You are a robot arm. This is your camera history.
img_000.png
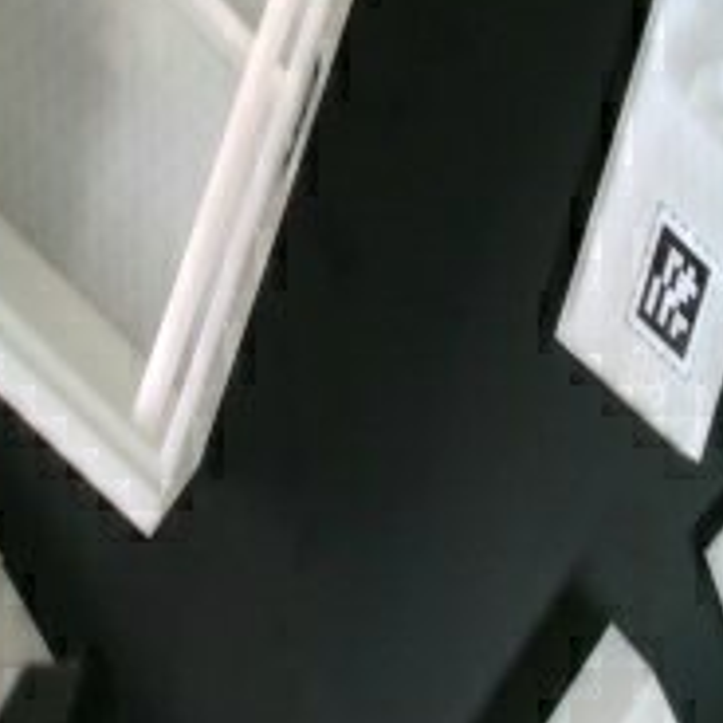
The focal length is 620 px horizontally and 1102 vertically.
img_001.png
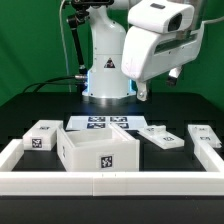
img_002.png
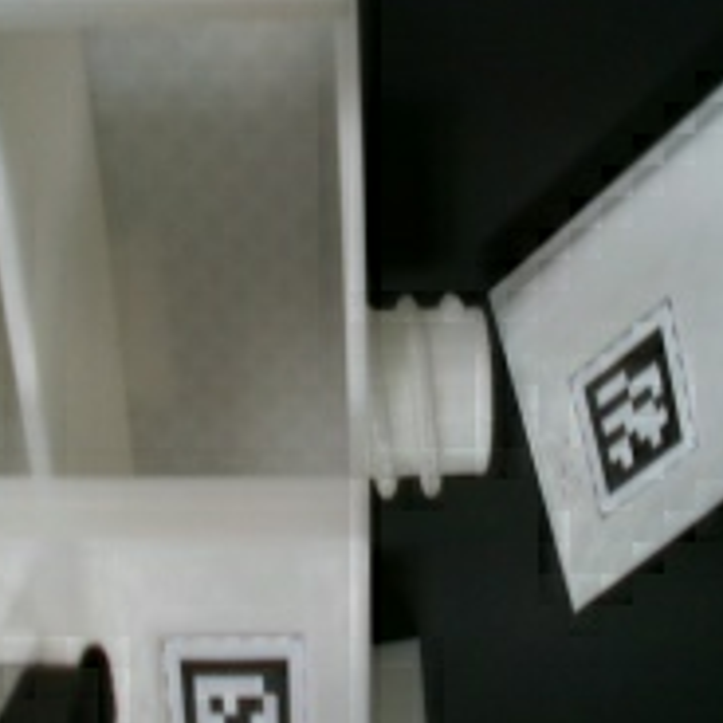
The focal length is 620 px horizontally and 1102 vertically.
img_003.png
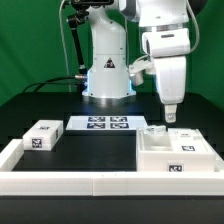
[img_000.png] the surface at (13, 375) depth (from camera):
15 centimeters
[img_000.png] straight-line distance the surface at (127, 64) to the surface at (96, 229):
3 centimeters
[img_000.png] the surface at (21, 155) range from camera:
20 centimeters
